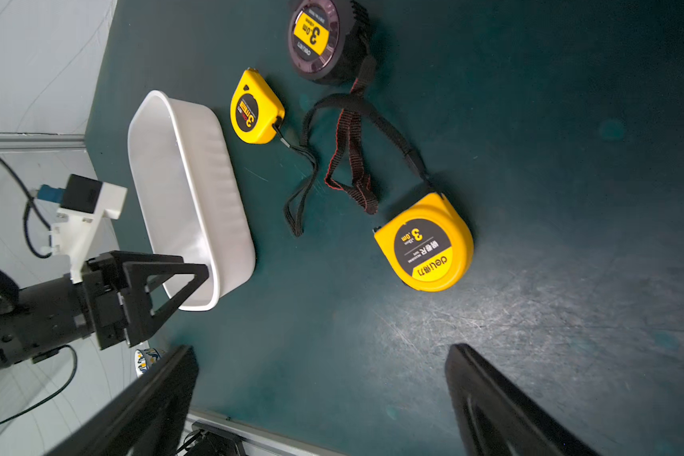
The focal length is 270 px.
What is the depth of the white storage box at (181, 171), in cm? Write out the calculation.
True size ≈ 22.6 cm
Endpoints: (159, 91), (217, 300)
Size in the image = sqrt((217 - 159)^2 + (300 - 91)^2) = 217 px
Distance = focal length * true size / size in the image = 270 * 22.6 / 217 = 28.1 cm
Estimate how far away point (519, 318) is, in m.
0.175
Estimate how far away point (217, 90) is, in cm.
34.5
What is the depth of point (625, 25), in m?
0.130
